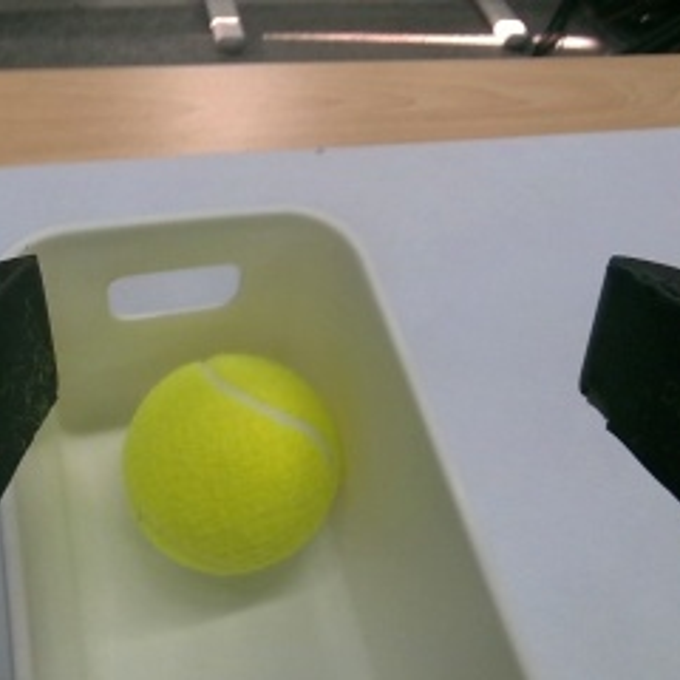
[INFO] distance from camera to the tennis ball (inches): 7
